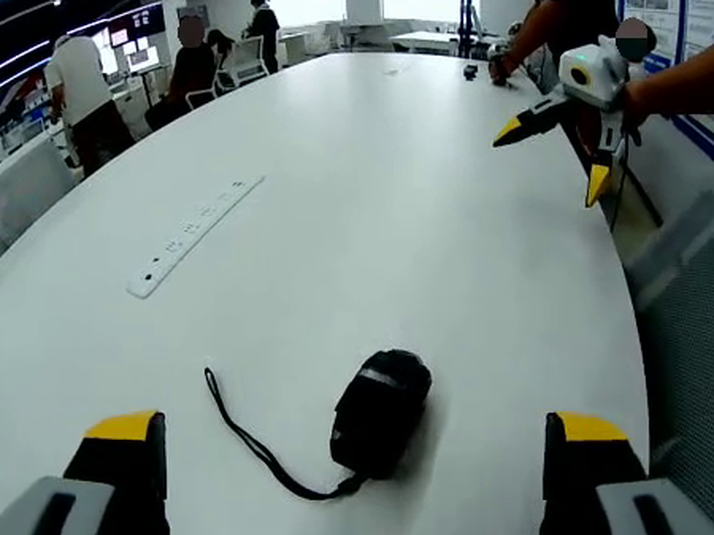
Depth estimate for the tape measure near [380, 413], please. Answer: 0.175 meters
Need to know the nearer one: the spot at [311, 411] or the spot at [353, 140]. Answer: the spot at [311, 411]
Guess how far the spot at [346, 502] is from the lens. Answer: 0.199 meters
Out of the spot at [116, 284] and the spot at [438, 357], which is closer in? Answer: the spot at [438, 357]
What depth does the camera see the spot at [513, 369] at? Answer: 0.270 meters
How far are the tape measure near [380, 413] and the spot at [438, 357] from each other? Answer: 0.127 meters
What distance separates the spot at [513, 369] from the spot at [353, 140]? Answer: 0.547 meters
